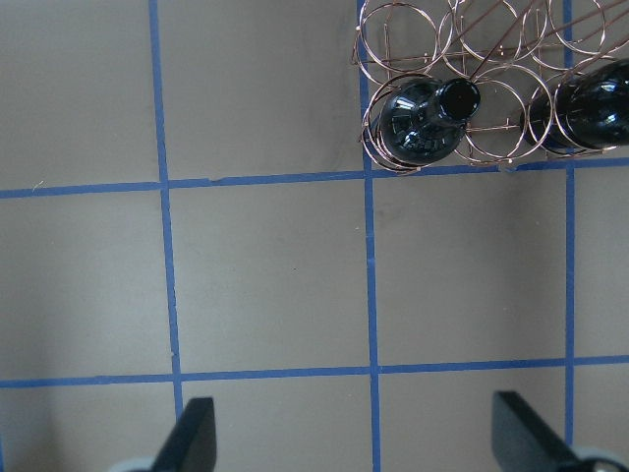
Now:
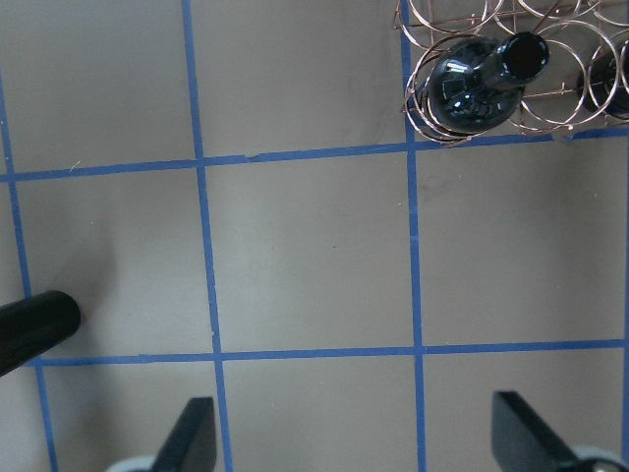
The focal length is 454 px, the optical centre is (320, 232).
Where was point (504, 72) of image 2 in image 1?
[442, 113]
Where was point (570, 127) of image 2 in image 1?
[510, 160]
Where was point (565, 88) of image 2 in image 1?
[509, 124]
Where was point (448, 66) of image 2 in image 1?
[398, 103]
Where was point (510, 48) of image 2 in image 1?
[446, 92]
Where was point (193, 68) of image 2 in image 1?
[159, 94]
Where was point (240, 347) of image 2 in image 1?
[200, 368]
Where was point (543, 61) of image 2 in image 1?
[475, 105]
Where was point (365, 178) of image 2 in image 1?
[324, 203]
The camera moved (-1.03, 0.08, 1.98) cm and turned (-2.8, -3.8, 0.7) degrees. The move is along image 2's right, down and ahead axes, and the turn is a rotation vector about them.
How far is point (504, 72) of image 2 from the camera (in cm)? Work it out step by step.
Same point in image 1: (442, 113)
Lens distortion: small
Without the rotation = (442, 113) rotated by (2.8, 3.8, -0.7) degrees = (475, 85)
Shift in x = 475 - 504 = -29 px
Pixels from centre = 475 - 320 = 155 px
Depth = (focal length · move right - pixels from centre · move ahead) / shift = (454 · (-1.03) - 155 · 1.98) / (-29) = (-467.62 - 306.9) / (-29) = -774.52 / (-29) = 26.7 cm
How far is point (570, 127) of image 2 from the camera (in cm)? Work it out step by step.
Same point in image 1: (510, 160)
Lens distortion: small
Without the rotation = (510, 160) rotated by (2.8, 3.8, -0.7) degrees = (547, 132)
Shift in x = 547 - 570 = -23 px
Pixels from centre = 547 - 320 = 227 px
Depth = (focal length · move right - pixels from centre · move ahead) / shift = (454 · (-1.03) - 227 · 1.98) / (-23) = (-467.62 - 449.46) / (-23) = -917.08 / (-23) = 39.9 cm
